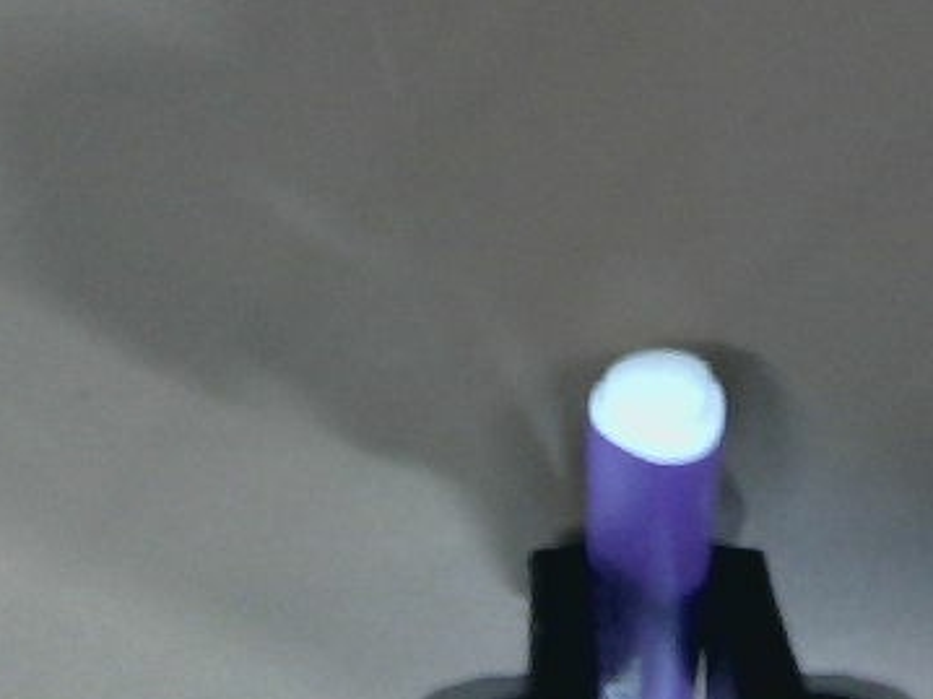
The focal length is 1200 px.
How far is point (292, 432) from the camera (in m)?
0.145
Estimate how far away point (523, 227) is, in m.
0.131
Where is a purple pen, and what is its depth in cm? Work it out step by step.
Position in the image: (658, 404)
Opposite edges: (596, 575), (705, 575)
Apparent span = 705 − 596 = 109 px
Physical span ≈ 1.3 cm
Distance from the camera = focal length × physical span ÷ apparent span = 1200 × 1.3 ÷ 109 = 14.3 cm
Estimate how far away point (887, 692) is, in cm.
15.4
